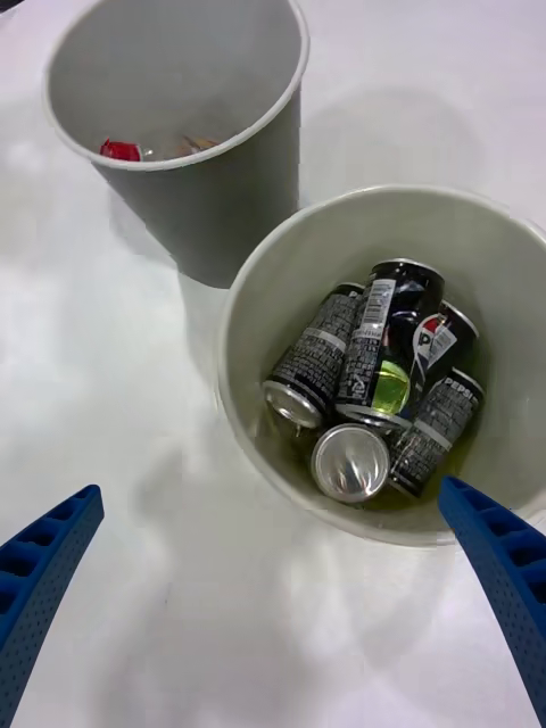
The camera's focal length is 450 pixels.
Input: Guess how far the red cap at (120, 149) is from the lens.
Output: ~395mm
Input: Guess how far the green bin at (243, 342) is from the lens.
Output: ~285mm
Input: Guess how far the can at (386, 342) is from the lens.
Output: ~280mm
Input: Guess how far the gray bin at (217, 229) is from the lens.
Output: ~399mm
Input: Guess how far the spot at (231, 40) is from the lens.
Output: ~397mm
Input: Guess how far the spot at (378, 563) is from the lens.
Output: ~411mm
